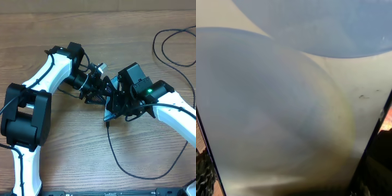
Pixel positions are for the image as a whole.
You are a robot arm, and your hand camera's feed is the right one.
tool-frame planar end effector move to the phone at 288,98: 1 mm right, 43 mm up
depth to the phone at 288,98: 66 mm
